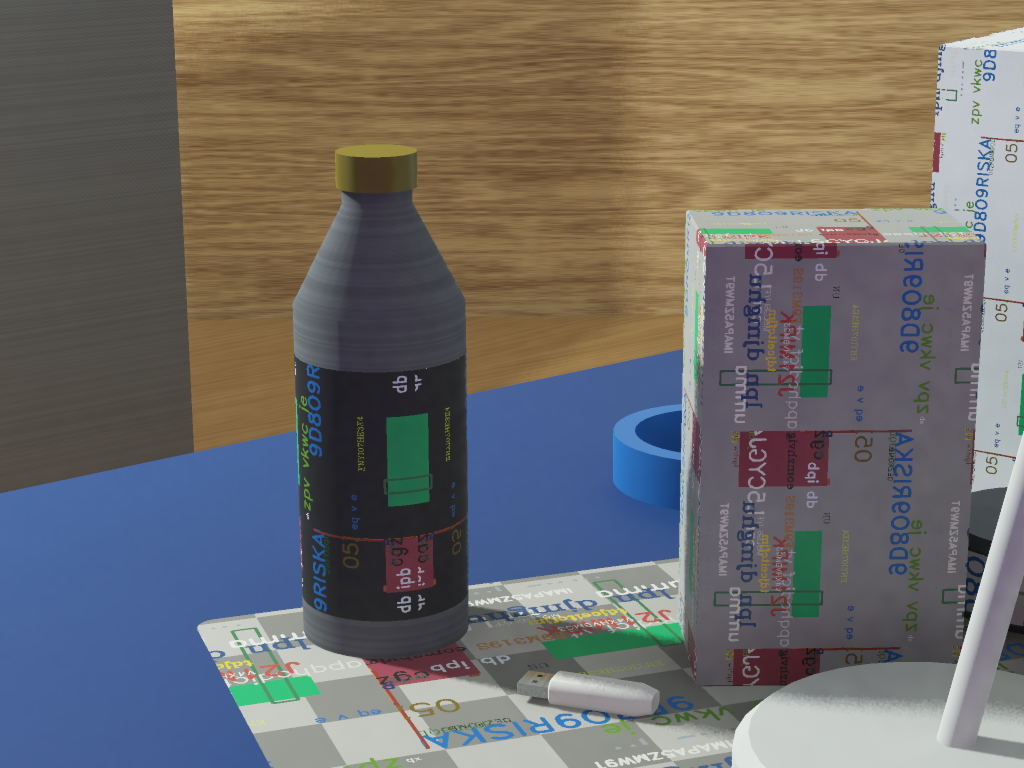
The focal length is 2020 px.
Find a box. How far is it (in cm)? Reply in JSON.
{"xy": [826, 439], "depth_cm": 70.7}
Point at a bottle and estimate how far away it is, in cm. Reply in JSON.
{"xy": [381, 423], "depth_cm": 73.2}
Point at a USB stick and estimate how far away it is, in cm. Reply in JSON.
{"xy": [591, 692], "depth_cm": 70.8}
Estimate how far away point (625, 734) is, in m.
0.69
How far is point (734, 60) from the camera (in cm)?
410.6
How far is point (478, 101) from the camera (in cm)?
411.1
